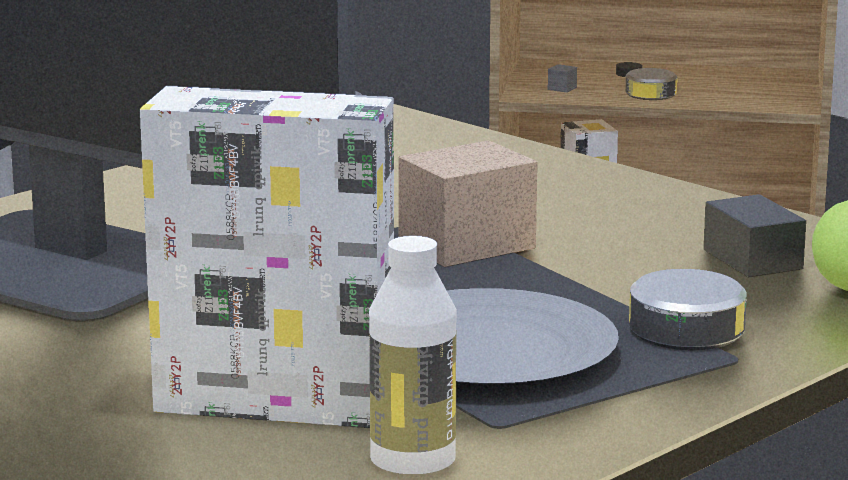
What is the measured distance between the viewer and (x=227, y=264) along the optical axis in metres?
1.406

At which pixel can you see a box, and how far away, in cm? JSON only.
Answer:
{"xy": [754, 235], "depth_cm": 169.2}

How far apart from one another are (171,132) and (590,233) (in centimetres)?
52.4

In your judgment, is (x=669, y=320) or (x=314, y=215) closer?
(x=314, y=215)

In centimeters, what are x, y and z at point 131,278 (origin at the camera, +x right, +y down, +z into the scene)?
(-22.7, 3.0, 167.2)

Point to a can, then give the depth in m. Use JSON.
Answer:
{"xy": [687, 309], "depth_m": 1.539}

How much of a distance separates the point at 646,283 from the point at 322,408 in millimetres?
290

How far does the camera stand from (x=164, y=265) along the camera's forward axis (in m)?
1.414

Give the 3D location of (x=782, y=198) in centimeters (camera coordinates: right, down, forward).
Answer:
(63.4, -7.3, 380.5)

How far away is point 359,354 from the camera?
1.409 meters

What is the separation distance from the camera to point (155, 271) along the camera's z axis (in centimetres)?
141.7

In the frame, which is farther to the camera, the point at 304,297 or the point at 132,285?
the point at 132,285

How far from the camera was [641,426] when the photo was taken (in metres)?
1.428

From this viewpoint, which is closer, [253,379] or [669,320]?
[253,379]

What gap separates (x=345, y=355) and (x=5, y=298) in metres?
0.356

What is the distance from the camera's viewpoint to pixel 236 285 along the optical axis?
4.624 ft

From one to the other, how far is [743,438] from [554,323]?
0.614 ft

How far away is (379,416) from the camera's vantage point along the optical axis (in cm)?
135.6

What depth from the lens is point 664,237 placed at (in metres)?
1.796
